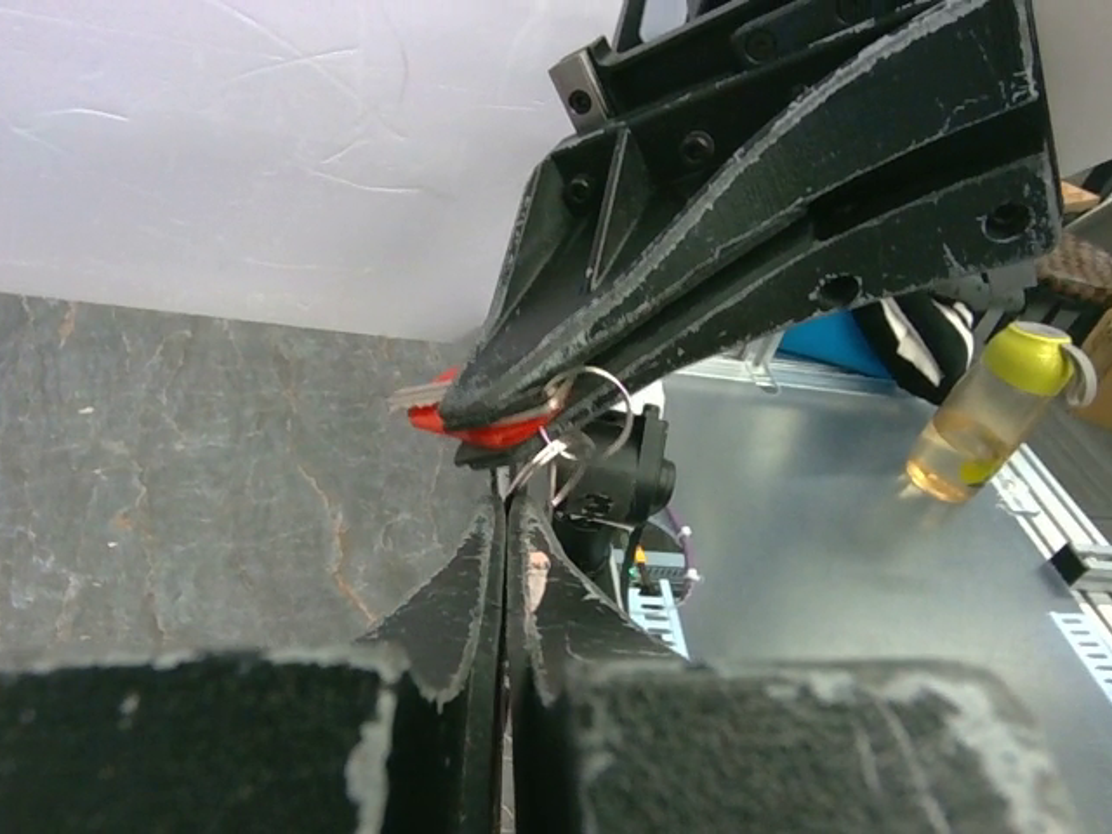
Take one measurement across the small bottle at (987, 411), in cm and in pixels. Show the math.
Physical size ≈ 18.2 cm
Edges: (907, 475), (1073, 344)
Apparent size = √((1073 - 907)² + (475 - 344)²) = 211 px
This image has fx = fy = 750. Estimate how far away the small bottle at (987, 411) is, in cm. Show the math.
Depth = focal length · physical size / apparent size = 750 · 18.2 / 211 = 64.7 cm
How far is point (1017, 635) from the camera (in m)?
0.598
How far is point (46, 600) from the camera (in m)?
0.468
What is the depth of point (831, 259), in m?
0.148
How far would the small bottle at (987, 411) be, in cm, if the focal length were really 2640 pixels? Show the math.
Depth = focal length · physical size / apparent size = 2640 · 18.2 / 211 = 227.7 cm
